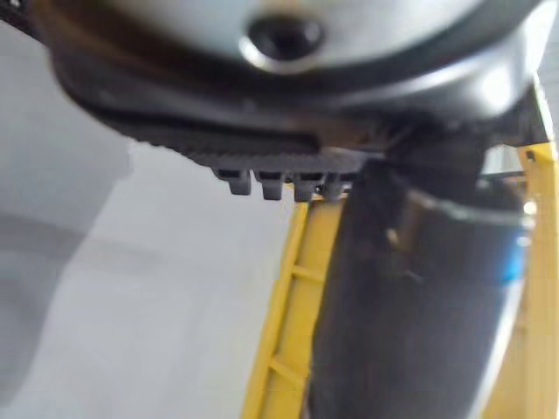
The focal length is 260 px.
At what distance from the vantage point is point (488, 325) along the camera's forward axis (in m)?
0.04

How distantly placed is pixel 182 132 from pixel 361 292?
44mm

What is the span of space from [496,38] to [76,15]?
73 mm

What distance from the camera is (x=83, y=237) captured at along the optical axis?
24.29 inches

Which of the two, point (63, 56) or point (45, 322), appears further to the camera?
point (45, 322)

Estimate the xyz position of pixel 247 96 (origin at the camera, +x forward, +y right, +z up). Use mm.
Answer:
(41, -7, 20)

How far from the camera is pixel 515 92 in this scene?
0.144 feet

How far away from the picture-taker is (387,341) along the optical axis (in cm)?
4.4

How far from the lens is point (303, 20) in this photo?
38 millimetres

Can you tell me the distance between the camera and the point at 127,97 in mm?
42

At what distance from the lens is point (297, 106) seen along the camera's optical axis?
42mm

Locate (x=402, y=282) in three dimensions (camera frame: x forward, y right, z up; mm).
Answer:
(44, 19, -10)

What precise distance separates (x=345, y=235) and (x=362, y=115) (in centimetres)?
2.2

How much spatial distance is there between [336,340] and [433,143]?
0.132 feet

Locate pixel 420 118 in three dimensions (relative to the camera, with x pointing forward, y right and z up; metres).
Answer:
(0.045, 0.022, 0.018)

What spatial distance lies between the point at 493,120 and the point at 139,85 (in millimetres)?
61

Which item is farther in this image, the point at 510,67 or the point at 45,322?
the point at 45,322

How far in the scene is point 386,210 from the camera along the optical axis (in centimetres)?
4.6

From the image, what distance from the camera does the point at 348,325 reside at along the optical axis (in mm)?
48
